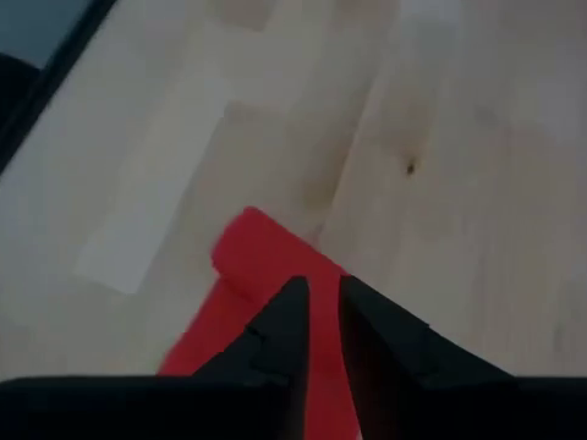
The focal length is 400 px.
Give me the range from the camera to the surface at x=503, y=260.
21.9cm.
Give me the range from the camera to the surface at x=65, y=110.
26.4cm.
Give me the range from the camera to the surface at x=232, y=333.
20.6cm.
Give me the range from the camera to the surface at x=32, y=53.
28.5cm.
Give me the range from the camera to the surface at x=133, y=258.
22.4cm.
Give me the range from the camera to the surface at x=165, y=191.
23.9cm.
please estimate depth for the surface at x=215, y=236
22.8cm.
